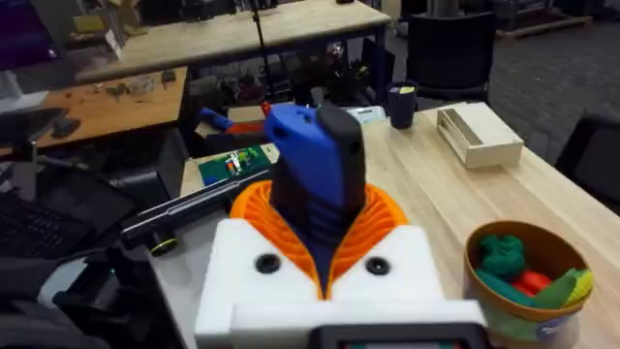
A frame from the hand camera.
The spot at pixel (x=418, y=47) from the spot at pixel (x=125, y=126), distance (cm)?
159.9

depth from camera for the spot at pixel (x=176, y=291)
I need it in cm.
26.8

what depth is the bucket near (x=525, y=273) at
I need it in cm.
46.3

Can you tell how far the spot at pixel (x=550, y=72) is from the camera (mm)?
3186

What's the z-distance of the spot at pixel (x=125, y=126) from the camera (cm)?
138.8

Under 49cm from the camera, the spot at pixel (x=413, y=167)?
no

